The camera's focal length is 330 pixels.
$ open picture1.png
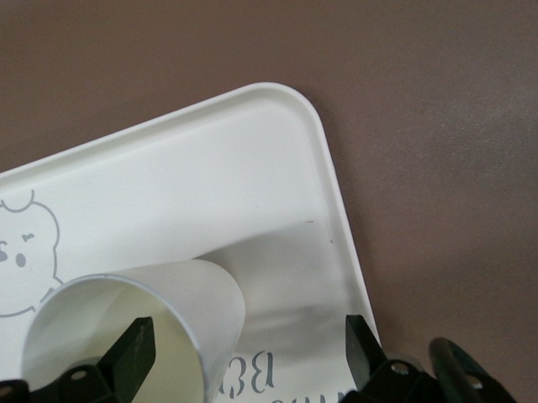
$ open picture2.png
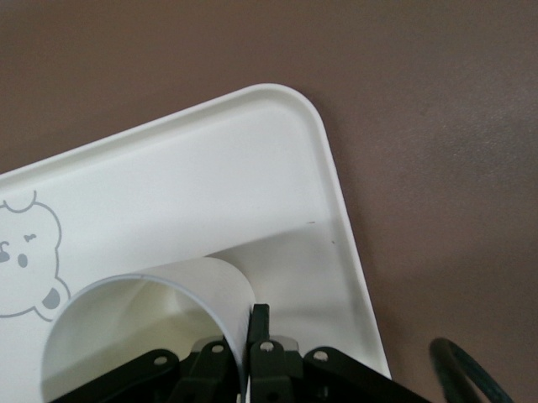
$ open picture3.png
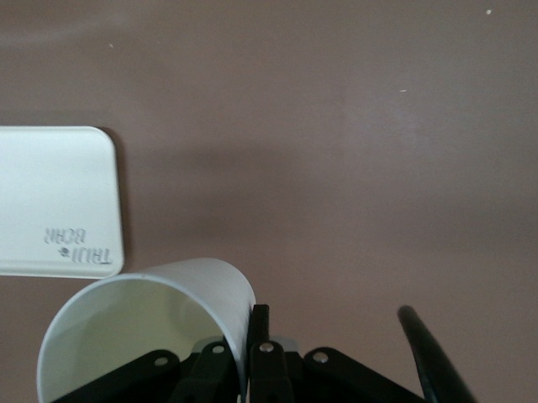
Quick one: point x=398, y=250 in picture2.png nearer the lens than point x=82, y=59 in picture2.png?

Yes.

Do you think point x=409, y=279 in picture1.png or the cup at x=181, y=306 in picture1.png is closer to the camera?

The cup at x=181, y=306 in picture1.png.

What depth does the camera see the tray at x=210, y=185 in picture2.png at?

19.5 centimeters.

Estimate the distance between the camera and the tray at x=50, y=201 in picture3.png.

47.0 centimeters.

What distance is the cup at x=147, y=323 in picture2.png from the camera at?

18.1 centimeters.

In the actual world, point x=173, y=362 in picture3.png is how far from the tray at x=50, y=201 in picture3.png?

46.5 centimeters.

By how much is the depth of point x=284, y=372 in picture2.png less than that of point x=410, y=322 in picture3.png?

12.1 centimeters.

